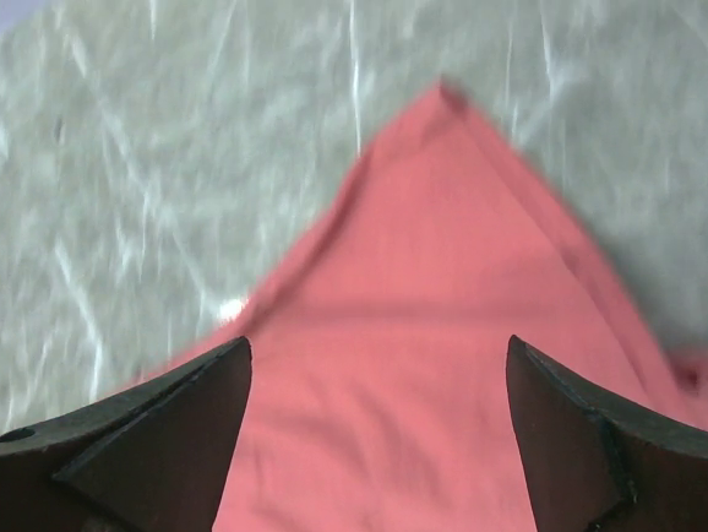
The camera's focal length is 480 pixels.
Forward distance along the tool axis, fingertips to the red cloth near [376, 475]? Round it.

Still 3 cm.

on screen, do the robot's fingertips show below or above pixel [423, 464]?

The robot's fingertips appear above pixel [423, 464] in the frame.

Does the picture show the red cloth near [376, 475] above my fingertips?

No.

